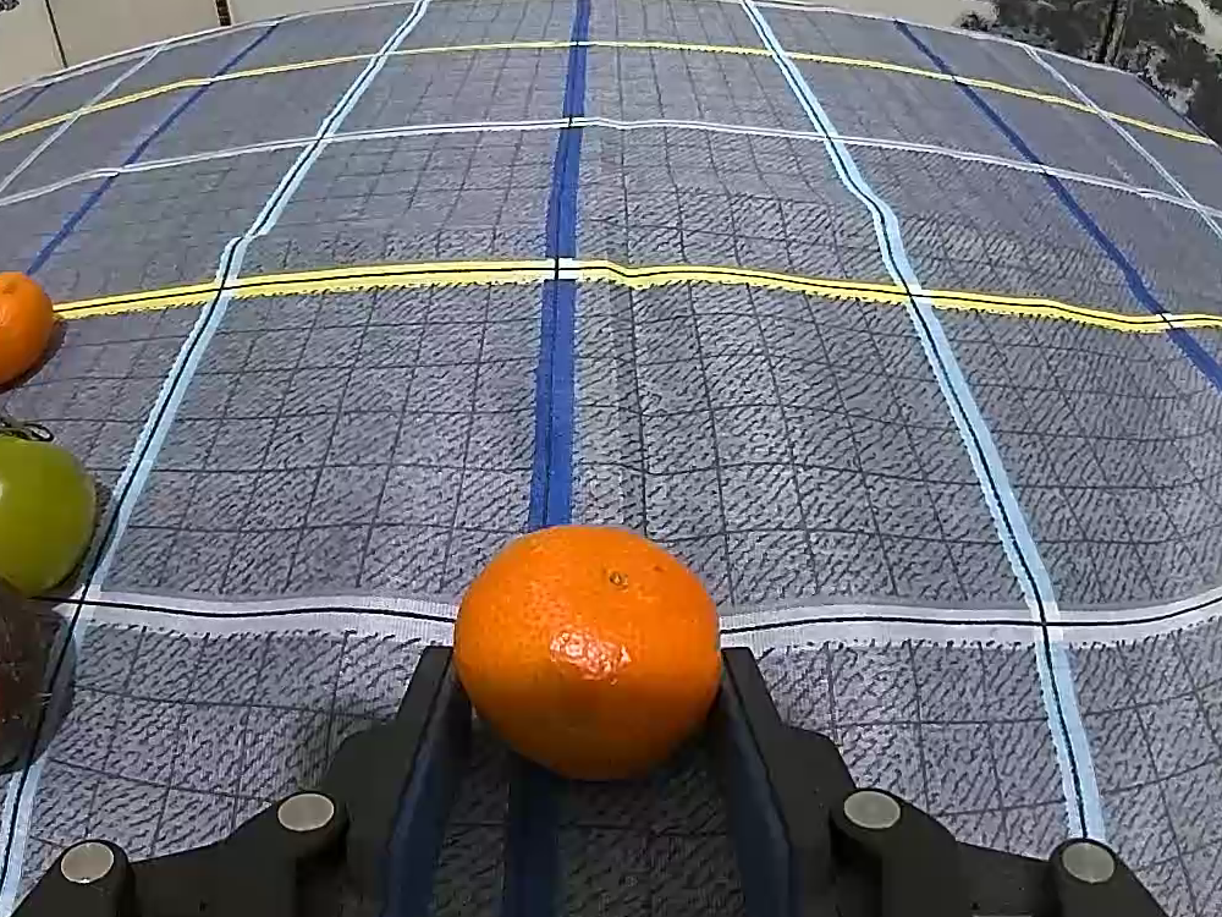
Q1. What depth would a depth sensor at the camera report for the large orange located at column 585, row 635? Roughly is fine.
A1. around 10 centimetres

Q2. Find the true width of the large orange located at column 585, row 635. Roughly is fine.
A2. around 4 centimetres

